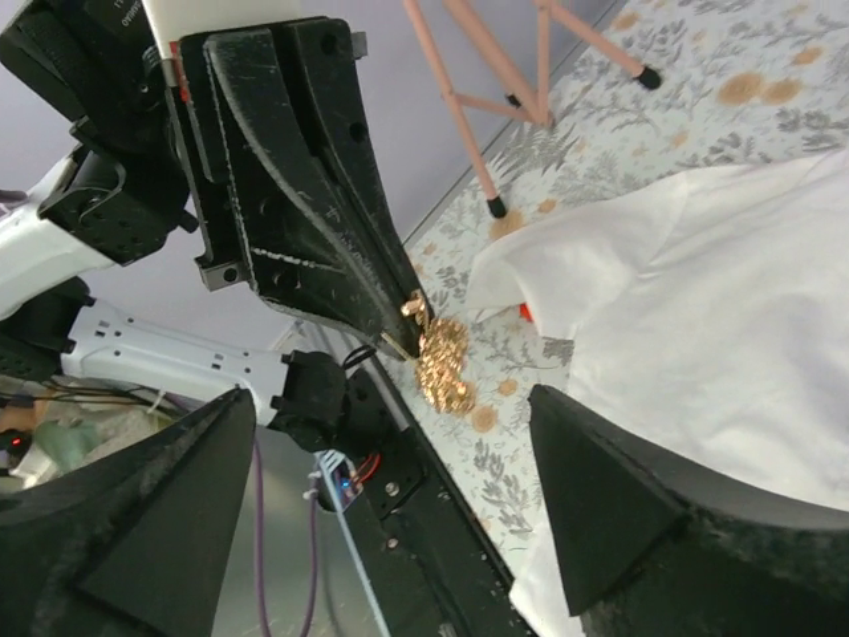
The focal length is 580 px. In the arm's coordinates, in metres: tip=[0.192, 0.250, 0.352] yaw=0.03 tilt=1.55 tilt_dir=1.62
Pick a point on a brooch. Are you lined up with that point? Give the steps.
Brooch: at (441, 365)
Going straight down, the gripper lands at: (769, 612)
Error right in the image ≈ 0.001 m
Error up in the image ≈ 0.020 m
Image right, in the arm's axes = (cos(yaw), sin(yaw)) = (cos(0.03), sin(0.03)) = (1.000, 0.030)
Image up, in the arm's axes = (-sin(yaw), cos(yaw)) = (-0.030, 1.000)
Move = error right × image right + error up × image up = 0.001 × (1.000, 0.030) + 0.020 × (-0.030, 1.000) = (0.000, 0.020) m
Goal = tip + move = (0.192, 0.250) + (0.000, 0.020) = (0.192, 0.270) m
Distance to move = √(0.000² + 0.020²) = 0.02000 m
Lined up (within 0.02 m)? 0.02000 ≥ 0.02, so no
